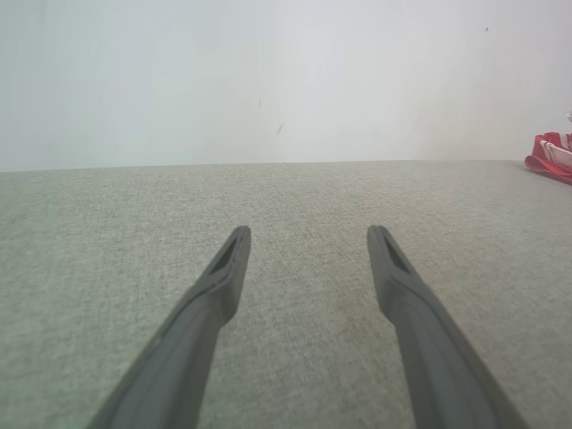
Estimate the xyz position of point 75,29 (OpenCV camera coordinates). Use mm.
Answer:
(-231, -204, 328)

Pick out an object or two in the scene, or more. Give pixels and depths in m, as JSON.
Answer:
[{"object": "white wall", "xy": [221, 77], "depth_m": 0.406}]

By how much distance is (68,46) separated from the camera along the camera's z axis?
1.091 ft

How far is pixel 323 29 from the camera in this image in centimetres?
42.0

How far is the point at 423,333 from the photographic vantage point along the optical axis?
0.215 feet

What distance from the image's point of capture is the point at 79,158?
392 mm

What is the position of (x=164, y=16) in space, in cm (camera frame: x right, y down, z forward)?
(-14.3, -23.3, 35.1)

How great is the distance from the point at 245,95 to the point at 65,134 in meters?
0.236

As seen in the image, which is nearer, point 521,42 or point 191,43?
point 191,43

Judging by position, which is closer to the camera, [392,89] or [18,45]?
[18,45]

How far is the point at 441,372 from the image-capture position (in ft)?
0.187

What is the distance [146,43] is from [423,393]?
17.06 inches

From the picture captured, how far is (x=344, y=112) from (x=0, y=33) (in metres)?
0.444

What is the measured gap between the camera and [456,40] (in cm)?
50.2

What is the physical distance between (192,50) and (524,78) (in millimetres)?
697

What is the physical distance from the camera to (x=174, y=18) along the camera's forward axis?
0.356 m

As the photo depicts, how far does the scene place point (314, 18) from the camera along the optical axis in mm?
408
